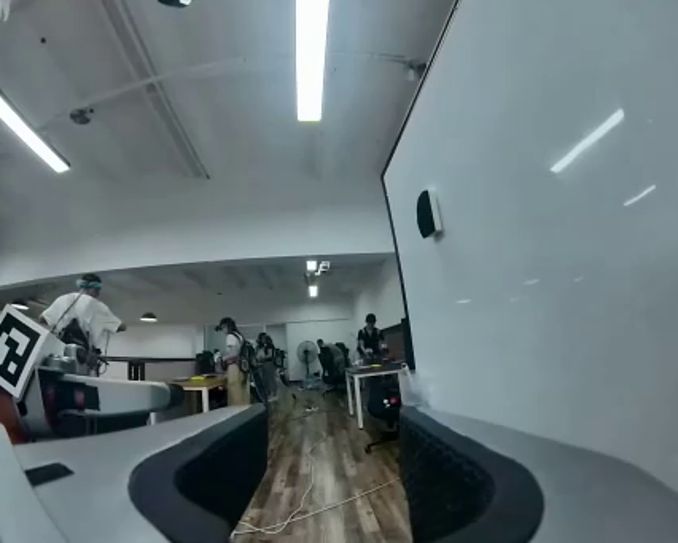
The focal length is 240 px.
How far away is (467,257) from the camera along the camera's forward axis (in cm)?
48.6

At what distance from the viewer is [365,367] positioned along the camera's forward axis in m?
3.476

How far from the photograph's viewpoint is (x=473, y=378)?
44.8 cm

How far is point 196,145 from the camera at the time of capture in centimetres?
254.6

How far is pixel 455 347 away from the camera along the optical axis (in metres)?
0.518

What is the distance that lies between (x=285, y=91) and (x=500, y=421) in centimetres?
283.2

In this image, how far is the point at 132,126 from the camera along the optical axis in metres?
2.074

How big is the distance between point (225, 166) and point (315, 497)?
3778 millimetres

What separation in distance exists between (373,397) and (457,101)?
2687 mm

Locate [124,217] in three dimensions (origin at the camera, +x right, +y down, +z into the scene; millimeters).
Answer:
(-3091, -851, 2756)

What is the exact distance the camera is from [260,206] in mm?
2968

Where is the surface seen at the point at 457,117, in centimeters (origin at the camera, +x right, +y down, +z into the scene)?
(26.9, -35.2, 47.3)

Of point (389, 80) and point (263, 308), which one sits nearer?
point (389, 80)

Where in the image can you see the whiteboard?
(613, 250)

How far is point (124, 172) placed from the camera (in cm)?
268.9

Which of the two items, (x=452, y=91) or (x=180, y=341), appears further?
(x=180, y=341)

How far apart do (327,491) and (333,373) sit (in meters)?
3.598

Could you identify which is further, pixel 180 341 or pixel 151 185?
pixel 180 341
